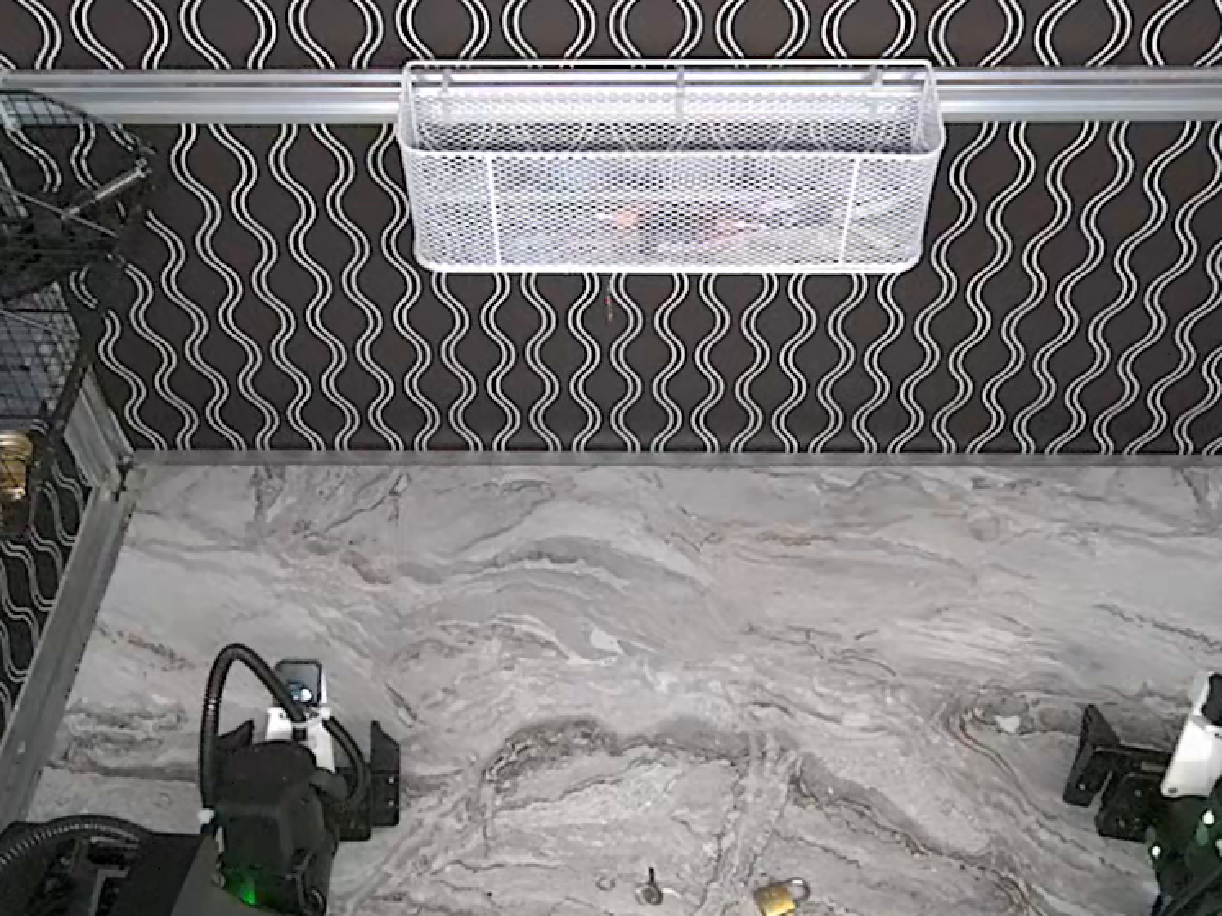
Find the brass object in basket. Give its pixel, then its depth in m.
(7, 447), 0.826 m
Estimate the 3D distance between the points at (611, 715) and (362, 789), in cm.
26.8
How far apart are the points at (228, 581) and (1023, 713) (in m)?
0.72
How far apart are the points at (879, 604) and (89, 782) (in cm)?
69.6
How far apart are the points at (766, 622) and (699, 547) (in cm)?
10.5
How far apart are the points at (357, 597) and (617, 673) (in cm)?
25.3
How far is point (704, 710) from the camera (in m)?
1.04
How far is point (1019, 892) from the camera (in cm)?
93.8
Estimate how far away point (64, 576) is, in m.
1.19
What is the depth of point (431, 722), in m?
1.03
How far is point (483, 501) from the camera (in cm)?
119.6
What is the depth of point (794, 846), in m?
0.96
